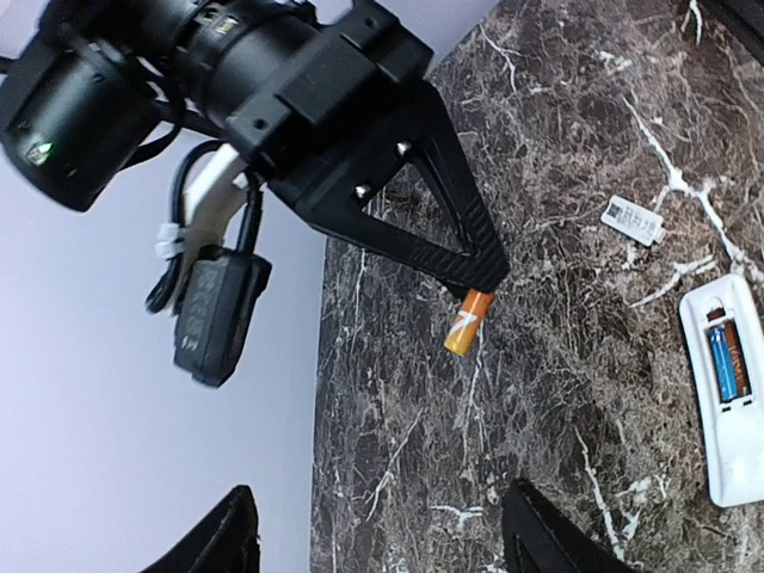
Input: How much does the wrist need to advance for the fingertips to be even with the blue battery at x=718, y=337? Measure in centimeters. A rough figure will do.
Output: That'd be 9 cm.
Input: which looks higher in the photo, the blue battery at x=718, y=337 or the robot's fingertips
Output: The blue battery at x=718, y=337 is higher in the photo.
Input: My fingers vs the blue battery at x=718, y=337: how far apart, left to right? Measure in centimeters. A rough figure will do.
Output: Roughly 20 cm to the right for the blue battery at x=718, y=337.
